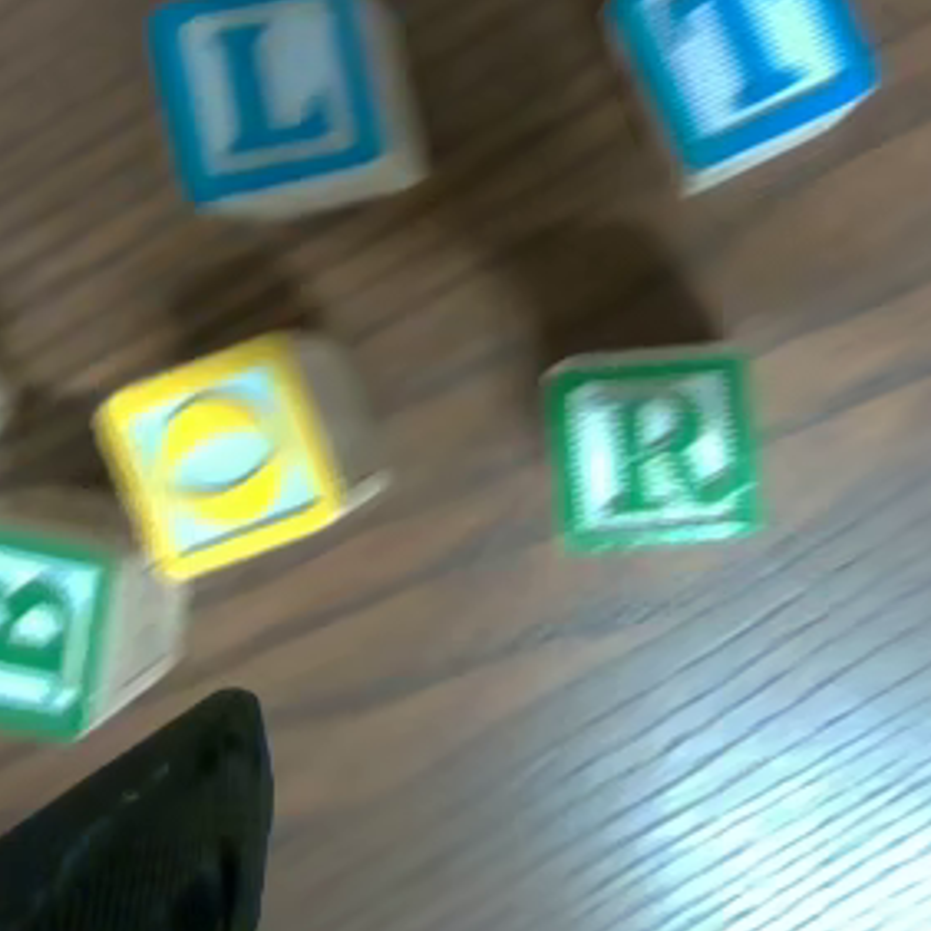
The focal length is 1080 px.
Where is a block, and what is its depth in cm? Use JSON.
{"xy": [737, 37], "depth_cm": 15.6}
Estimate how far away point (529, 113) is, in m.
0.19
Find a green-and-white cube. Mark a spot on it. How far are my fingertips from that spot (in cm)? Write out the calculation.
Where the fingertips would meet: pixel (614, 754), depth ~ 9.5 cm
Green-and-white cube: pixel (652, 417), depth ~ 15.9 cm
Ahead = object depth - fingertip depth = 15.9 - 9.5 = 6.4 cm
Right of the fingertips ~ 0.5 cm
Down from the fingertips ~ -2.7 cm
Distance = sqrt(ahead**2 + right**2 + down**2) = sqrt(6.4**2 + 0.5**2 + (-2.7)**2) = 7.0 cm
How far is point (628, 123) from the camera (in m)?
0.19
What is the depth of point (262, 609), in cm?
19.2
